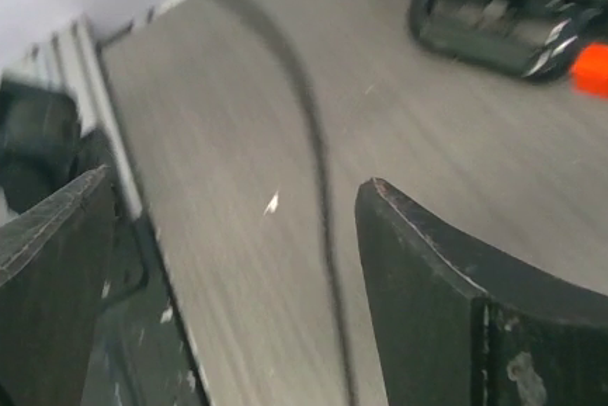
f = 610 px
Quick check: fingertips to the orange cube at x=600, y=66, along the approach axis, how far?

Approx. 20.7 centimeters.

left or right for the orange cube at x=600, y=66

Right.

